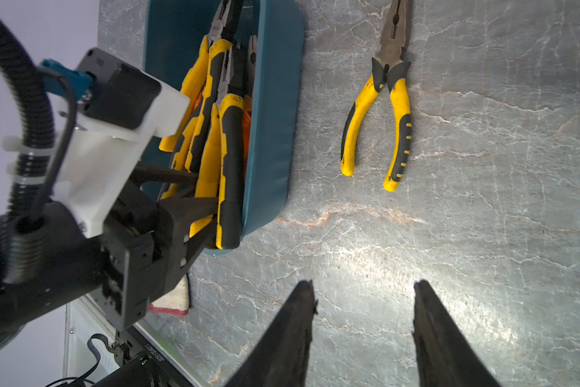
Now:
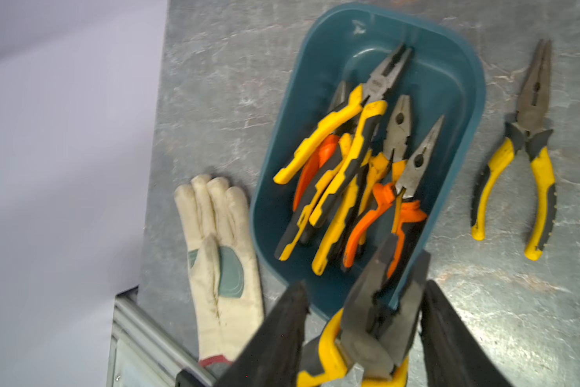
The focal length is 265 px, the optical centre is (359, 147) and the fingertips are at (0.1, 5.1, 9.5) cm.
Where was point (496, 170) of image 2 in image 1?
[360, 105]
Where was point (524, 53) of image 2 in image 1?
out of view
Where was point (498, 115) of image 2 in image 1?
[369, 53]
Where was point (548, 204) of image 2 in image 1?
[400, 135]
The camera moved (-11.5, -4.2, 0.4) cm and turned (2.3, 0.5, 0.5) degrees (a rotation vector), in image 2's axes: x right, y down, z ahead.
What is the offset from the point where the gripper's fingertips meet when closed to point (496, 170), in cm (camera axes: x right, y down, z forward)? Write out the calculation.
Same point in image 1: (360, 105)
Lens distortion: small
Without the rotation = (360, 105) rotated by (-2.3, -0.5, -0.5) degrees = (357, 116)
Disparity in x = 357 − 496 = -139 px
Pixels from centre = 357 − 359 = -2 px
Depth = (focal length × move right − pixels from centre × move ahead) / disparity = (265 × (-11.5) − (-2) × 0.4) / (-139) = (-3047.5 − (-0.8)) / (-139) = -3046.7 / (-139) = 21.9 cm
Right of the camera ≈ 11.4 cm
Down from the camera ≈ 1.7 cm
Offset = (right, down, depth) − fingertips = (11.4, 1.7, 21.9) − (0.1, 5.1, 9.5) = (11.3, -3.4, 12.4) cm
Would the fingertips close on that exact spot? no
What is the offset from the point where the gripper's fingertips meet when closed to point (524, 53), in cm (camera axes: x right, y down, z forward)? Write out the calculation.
Same point in image 1: out of view, so can't triangulate
Depth by eye ≈ 22.4 cm
Right of the camera ≈ 14.0 cm
Down from the camera ≈ -7.4 cm
Offset = (right, down, depth) − fingertips = (14.0, -7.4, 22.4) − (0.1, 5.1, 9.5) = (13.9, -12.5, 12.9) cm
Would the fingertips close on that exact spot? no
